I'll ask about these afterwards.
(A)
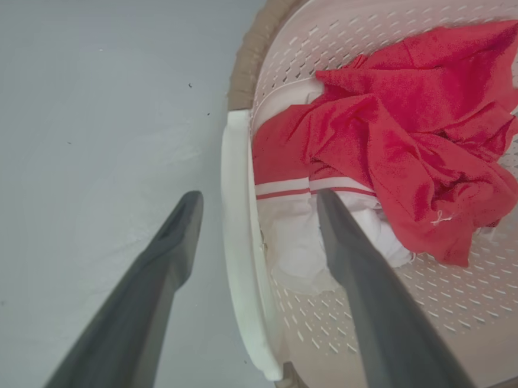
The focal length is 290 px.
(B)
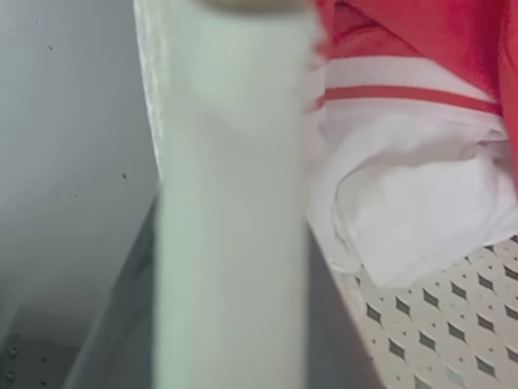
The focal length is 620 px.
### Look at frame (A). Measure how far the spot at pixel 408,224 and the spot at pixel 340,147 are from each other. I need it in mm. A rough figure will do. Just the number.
86

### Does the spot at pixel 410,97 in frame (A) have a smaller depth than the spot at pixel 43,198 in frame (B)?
yes

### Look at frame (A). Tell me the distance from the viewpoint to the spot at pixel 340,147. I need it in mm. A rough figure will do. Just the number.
244

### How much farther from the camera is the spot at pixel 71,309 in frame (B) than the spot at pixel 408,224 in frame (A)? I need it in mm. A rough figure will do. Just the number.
259

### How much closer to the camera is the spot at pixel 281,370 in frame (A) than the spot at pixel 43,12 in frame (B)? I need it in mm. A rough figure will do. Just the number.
271

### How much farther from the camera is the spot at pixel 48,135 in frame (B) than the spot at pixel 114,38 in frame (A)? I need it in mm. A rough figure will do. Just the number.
168

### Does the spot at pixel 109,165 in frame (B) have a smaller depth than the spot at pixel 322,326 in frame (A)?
no

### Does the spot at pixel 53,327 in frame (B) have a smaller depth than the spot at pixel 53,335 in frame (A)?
no

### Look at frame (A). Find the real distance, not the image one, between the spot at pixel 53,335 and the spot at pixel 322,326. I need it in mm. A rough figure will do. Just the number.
284

